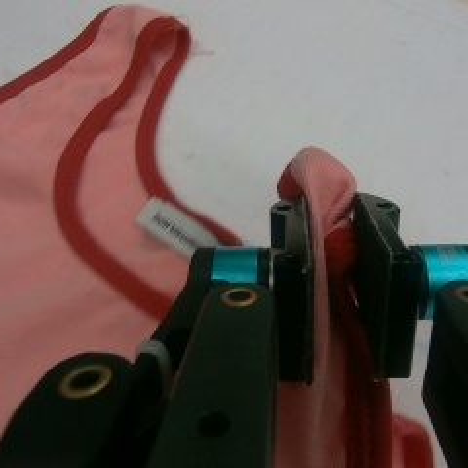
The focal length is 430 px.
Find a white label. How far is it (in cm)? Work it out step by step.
Location: (172, 229)
Endpoints: (168, 245), (187, 217)
Apparent size = √((187 - 168)² + (245 - 217)²) = 34 px
True size ≈ 1.5 cm
Distance from the camera = focal length · true size / apparent size = 430 · 1.5 / 34 = 19.0 cm
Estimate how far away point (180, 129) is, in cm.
21.4
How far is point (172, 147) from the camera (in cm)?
20.9
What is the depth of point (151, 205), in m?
0.19
